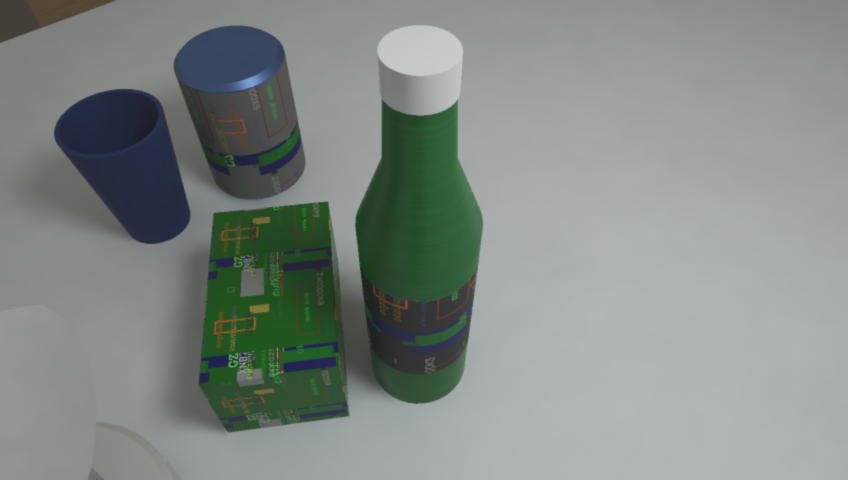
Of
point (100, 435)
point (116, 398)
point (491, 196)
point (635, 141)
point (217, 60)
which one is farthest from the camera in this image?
point (635, 141)

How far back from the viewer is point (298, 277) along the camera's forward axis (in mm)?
358

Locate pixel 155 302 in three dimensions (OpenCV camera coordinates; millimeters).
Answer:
(-184, 43, 423)

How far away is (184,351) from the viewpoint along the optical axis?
1.312ft

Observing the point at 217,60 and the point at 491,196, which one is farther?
the point at 491,196

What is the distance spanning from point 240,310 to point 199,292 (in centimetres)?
10.0

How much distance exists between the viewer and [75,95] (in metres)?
0.559

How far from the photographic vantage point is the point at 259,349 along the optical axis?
1.080 feet

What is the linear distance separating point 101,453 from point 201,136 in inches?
8.64

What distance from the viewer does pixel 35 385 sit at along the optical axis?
210mm

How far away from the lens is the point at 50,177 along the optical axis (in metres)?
0.495

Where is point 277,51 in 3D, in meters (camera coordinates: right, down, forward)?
(-0.099, -0.128, 0.419)

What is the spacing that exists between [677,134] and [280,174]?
0.337 metres

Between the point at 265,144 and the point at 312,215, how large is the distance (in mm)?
85

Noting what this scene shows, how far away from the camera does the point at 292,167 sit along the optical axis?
0.475 metres

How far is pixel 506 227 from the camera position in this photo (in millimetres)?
467
